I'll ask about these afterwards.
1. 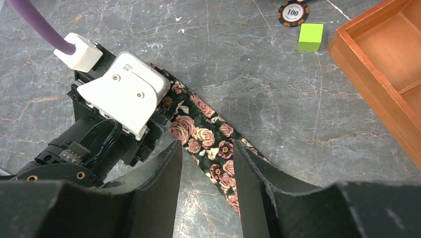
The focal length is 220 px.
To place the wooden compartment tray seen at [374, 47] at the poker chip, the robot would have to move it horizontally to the left in the image.
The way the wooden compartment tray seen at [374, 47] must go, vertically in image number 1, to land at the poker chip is up.
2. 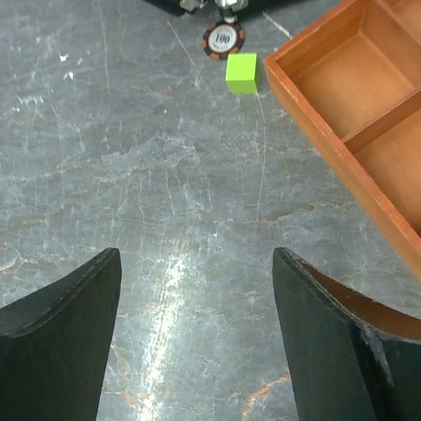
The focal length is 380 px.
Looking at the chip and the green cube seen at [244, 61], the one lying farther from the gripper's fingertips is the chip.
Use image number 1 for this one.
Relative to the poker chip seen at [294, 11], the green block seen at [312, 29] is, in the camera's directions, 1 cm to the right, 4 cm down and 3 cm back.
